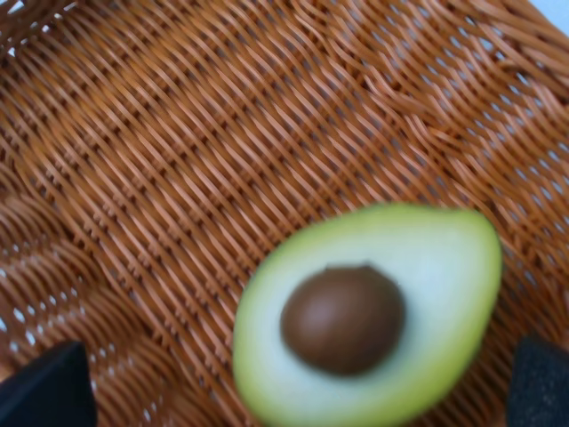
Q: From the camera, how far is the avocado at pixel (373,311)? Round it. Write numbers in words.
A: Fifteen centimetres.
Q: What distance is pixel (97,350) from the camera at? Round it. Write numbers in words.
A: Eighteen centimetres.
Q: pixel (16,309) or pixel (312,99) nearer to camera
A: Pixel (16,309).
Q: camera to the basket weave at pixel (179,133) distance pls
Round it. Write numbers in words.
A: Twenty-one centimetres.
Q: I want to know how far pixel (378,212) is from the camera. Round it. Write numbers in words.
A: Seventeen centimetres.
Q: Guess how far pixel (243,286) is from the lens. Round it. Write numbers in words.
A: Twenty centimetres.
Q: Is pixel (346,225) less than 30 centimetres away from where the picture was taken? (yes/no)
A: Yes.
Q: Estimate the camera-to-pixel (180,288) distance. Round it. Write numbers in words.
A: Twenty centimetres.
